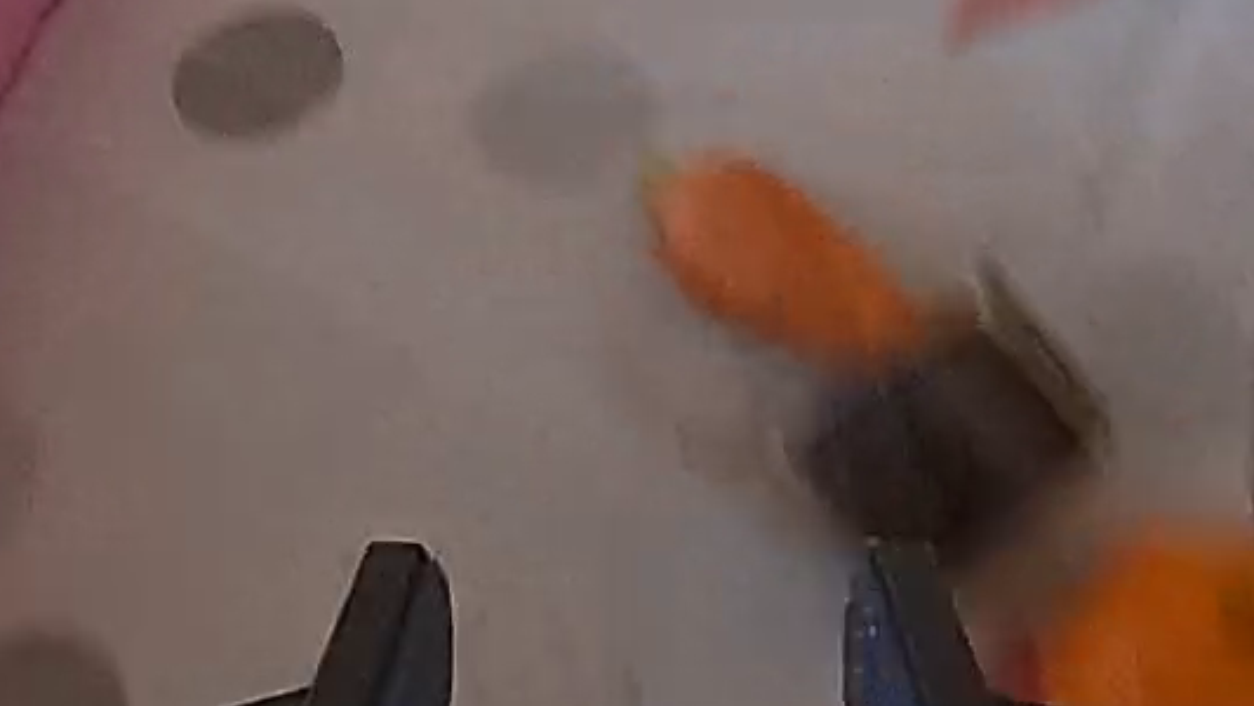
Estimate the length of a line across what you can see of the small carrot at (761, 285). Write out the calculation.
Physical span ≈ 2.2 cm
Edges: (726, 331), (824, 205)
Span in the image = √((824 - 726)² + (331 - 205)²) = 160 px
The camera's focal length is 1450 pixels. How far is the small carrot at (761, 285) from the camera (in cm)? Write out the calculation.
Depth = focal length · physical span / span in the image = 1450 · 2.2 / 160 = 19.9 cm
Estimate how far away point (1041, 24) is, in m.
0.241
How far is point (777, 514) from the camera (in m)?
0.189
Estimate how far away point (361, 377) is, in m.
0.207
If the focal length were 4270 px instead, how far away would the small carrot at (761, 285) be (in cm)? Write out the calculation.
Depth = focal length · physical span / span in the image = 4270 · 2.2 / 160 = 58.7 cm
